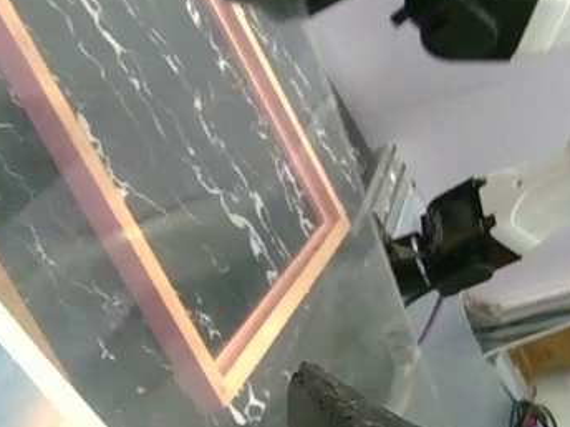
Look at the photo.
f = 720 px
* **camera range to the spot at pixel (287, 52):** 33 inches.
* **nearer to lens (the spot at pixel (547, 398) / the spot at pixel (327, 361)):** The spot at pixel (327, 361).
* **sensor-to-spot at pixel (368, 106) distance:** 39 inches.
